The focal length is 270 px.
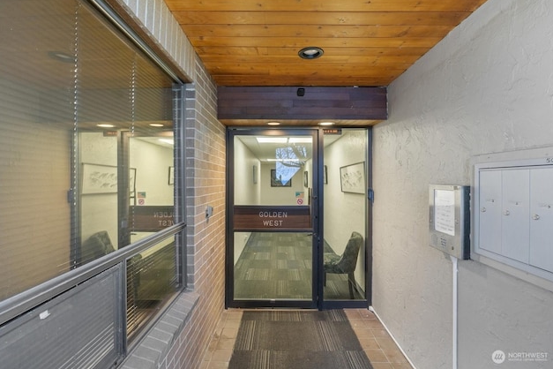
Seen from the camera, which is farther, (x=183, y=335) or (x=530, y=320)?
(x=183, y=335)

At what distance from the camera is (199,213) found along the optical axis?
84.5 inches

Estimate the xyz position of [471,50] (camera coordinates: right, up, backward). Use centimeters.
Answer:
(114, 78, -158)

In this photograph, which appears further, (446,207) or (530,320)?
(446,207)

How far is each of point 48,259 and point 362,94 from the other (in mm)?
2774

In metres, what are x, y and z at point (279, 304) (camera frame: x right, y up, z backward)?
(0.03, -1.40, -3.15)

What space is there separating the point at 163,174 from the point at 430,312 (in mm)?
2119

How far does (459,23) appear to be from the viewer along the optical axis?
5.45 ft

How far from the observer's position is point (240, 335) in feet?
8.65

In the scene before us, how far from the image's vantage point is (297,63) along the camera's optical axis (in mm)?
2218

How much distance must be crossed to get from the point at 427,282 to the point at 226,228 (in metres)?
2.06

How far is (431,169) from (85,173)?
2.08 metres

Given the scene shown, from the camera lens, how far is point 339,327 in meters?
2.77

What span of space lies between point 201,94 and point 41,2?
138cm

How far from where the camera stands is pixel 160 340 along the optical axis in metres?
1.44

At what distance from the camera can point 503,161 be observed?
1332mm

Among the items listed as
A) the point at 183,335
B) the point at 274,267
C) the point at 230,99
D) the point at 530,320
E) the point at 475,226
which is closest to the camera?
the point at 530,320

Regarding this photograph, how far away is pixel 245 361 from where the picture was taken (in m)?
2.27

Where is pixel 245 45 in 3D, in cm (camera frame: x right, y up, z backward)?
(-22, 99, -193)

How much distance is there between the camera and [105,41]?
46.3 inches

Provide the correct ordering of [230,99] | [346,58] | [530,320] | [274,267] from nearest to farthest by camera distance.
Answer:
[530,320] → [346,58] → [230,99] → [274,267]

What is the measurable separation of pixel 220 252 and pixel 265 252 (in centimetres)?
62

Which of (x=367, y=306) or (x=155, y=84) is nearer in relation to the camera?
(x=155, y=84)
